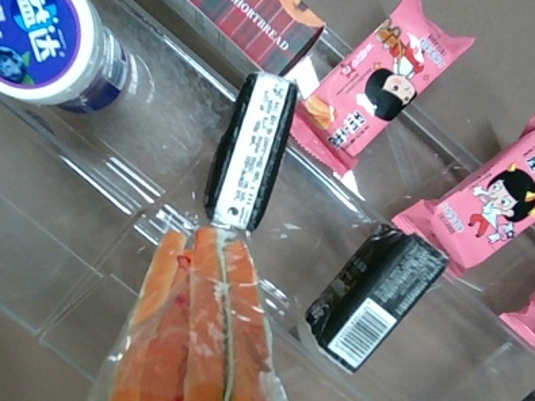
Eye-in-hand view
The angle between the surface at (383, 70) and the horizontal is 2 deg.
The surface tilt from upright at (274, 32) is 86 deg.
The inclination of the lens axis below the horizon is 84 deg.
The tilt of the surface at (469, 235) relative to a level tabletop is 4 deg.
